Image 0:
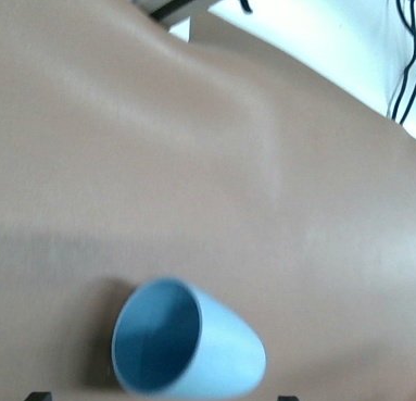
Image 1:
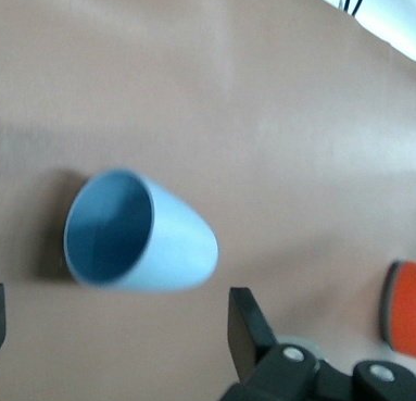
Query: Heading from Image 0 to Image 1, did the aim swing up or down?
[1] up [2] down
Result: 2
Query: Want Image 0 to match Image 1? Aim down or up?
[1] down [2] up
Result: 1
